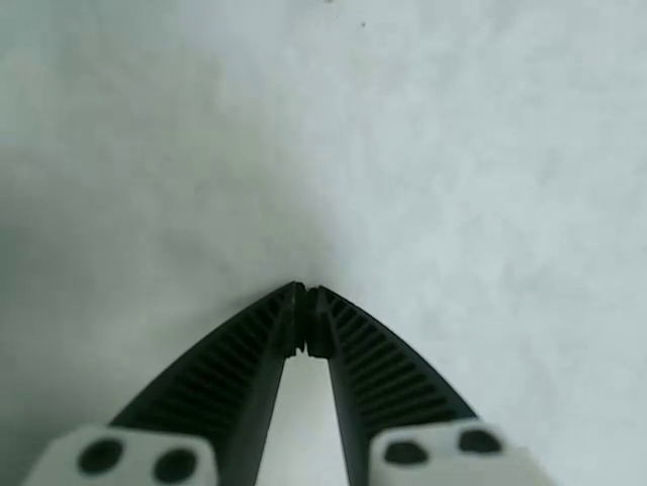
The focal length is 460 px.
distance camera point 626,115
(Unit: mm) Roughly is fine. Around 117 mm
How far away does point 420,257 sit from the point where this was shot in mm? Roughly is fine. Around 128 mm
Taking 200 mm as the threshold, is point 449,310 beyond it from the camera? (Y/N) N
Give an estimate of the distance between point 449,310 and point 548,145. (Unit: mm) Roughly is fine. Around 52 mm
Find the distance between point 318,71 and the camera. (Unit: mm) Roughly is fine. Around 113 mm
